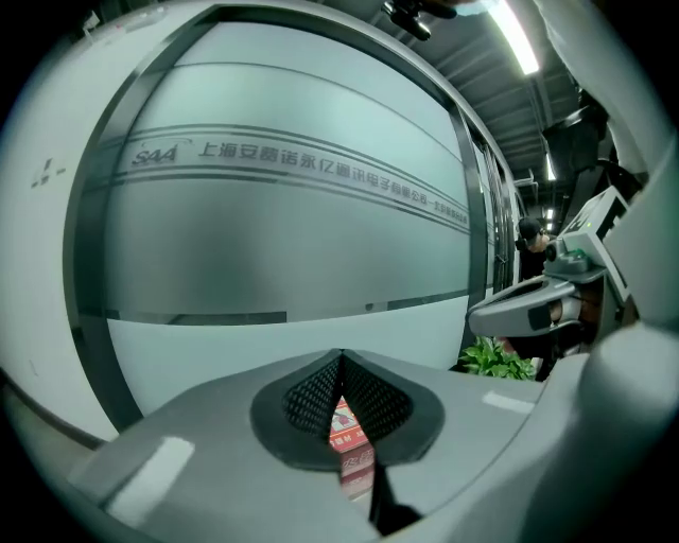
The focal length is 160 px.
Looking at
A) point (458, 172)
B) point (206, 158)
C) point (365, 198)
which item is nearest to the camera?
point (206, 158)

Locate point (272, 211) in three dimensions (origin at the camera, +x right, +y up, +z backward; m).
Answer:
(-0.210, 0.184, -0.464)

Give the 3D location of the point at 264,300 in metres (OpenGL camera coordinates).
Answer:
(-0.232, -0.096, -0.469)

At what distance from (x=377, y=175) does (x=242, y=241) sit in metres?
0.59

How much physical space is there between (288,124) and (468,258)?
4.553 feet

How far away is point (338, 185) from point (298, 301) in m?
0.44

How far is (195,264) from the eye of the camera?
0.38 meters

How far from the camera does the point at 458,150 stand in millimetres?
1005

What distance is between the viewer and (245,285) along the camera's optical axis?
1.454 ft

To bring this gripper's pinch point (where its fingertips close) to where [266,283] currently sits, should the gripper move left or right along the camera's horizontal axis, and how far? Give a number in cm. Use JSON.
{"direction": "left", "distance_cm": 23.2}

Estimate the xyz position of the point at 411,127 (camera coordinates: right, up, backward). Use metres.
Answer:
(0.433, 0.861, -0.729)

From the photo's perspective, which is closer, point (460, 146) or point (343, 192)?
point (343, 192)

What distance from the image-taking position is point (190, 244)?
366 mm

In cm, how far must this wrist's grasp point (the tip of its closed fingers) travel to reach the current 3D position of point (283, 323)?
44.7

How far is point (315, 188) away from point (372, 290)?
0.45m

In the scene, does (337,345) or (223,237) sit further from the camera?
(337,345)

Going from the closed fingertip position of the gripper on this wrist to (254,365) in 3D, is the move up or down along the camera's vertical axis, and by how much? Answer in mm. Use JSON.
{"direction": "down", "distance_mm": 265}

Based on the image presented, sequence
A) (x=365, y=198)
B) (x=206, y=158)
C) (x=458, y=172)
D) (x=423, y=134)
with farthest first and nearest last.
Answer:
(x=458, y=172) → (x=423, y=134) → (x=365, y=198) → (x=206, y=158)

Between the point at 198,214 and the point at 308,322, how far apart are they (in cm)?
49.0

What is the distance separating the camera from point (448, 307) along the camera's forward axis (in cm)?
92.2

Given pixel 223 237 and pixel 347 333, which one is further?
pixel 347 333

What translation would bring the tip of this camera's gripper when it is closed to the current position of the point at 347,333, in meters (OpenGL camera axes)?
(0.024, -0.194, -0.489)

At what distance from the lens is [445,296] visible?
902 mm

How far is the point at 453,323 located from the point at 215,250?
1387mm

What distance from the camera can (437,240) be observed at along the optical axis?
2.734ft

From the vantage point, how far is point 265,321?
0.47 m

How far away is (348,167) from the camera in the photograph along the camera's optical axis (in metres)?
0.57
